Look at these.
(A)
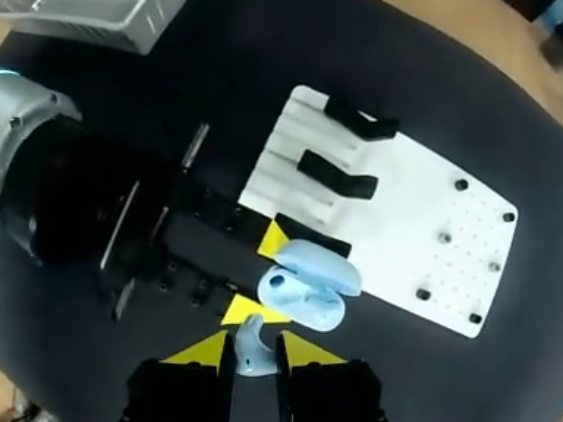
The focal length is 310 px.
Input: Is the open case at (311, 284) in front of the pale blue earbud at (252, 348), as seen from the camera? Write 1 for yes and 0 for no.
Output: 0
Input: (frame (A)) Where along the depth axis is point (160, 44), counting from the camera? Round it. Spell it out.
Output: thirty centimetres
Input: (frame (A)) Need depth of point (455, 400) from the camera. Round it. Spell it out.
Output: twenty-seven centimetres
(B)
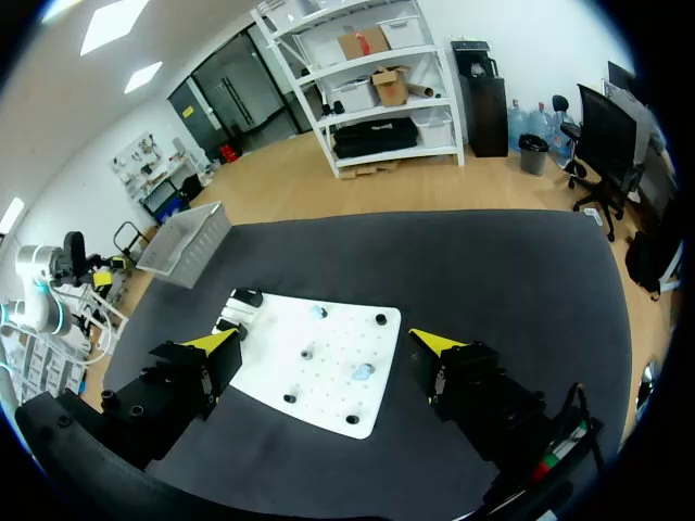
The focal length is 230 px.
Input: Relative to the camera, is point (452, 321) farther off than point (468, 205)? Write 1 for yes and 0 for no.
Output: 0
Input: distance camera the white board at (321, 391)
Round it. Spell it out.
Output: twenty-three centimetres
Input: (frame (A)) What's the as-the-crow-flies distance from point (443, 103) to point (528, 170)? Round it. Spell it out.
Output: fifteen centimetres
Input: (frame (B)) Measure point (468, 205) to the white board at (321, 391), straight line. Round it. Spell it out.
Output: one hundred forty-five centimetres
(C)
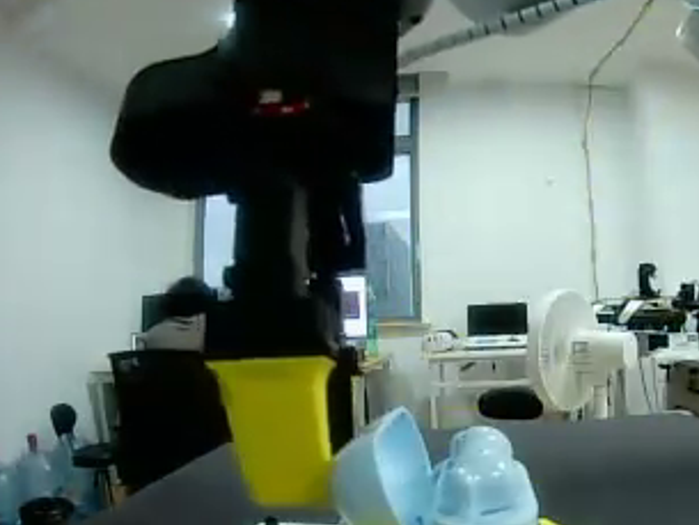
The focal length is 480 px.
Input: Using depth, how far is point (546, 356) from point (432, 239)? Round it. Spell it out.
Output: one hundred seventy-seven centimetres
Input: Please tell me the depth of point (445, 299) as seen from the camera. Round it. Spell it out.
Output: two hundred seventy-eight centimetres
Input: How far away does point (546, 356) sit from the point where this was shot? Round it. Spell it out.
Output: one hundred thirteen centimetres
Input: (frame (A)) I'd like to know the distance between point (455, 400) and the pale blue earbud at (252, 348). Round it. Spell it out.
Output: thirty-three centimetres
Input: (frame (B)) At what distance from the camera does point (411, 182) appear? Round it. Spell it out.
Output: one hundred sixty-three centimetres
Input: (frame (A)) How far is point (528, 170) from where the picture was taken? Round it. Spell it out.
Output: thirty centimetres
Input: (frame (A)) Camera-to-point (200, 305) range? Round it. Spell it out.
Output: seventeen centimetres
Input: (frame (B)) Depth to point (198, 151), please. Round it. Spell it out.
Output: three hundred ninety-six centimetres
